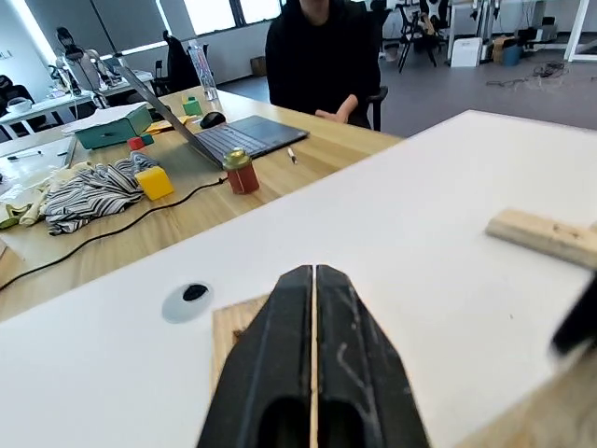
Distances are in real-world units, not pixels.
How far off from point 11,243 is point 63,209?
0.349 ft

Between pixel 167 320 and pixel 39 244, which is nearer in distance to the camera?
pixel 167 320

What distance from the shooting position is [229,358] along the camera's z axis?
6.1 cm

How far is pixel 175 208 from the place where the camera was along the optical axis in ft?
1.698

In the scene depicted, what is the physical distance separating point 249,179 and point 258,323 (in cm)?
46.8

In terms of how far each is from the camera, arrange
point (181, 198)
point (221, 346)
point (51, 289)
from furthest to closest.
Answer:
point (181, 198) > point (51, 289) > point (221, 346)

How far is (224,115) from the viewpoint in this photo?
0.950 m

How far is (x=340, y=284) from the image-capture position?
0.252 ft

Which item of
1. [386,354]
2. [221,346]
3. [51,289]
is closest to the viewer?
[386,354]

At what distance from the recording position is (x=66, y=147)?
0.925 meters

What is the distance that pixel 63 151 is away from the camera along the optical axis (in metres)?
0.891

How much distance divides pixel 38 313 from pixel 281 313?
1.429 feet

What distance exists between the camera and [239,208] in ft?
1.560

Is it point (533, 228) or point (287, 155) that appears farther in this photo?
point (287, 155)

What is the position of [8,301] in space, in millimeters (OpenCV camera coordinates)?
(-419, 78, 390)

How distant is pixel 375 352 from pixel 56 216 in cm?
68.2

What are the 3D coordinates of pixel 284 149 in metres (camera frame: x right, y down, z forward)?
(-0.050, -0.216, 0.636)

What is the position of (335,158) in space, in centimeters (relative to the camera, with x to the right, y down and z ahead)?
(5.6, -17.3, 55.8)

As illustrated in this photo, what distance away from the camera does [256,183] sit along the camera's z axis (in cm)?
51.5

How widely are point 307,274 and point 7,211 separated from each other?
2.521 ft

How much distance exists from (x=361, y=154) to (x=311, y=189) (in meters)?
0.157

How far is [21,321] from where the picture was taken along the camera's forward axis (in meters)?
0.342

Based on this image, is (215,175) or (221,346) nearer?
(221,346)
